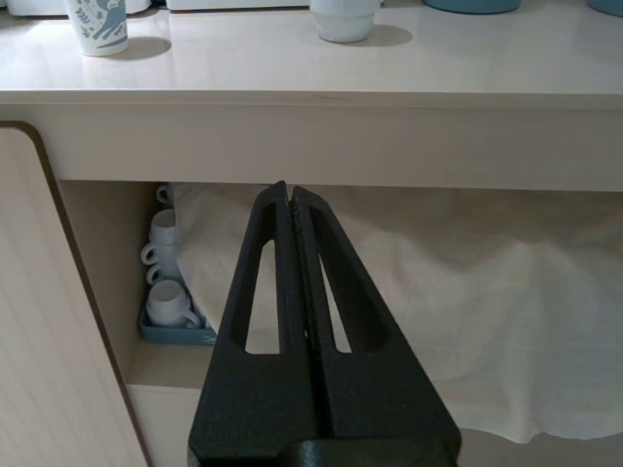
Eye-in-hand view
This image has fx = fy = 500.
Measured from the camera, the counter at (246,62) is 19.8 inches away.
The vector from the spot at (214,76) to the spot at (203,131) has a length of 2.1 inches.
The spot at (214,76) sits 18.7 inches from the camera.
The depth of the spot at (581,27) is 23.5 inches.
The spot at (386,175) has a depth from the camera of 20.5 inches.
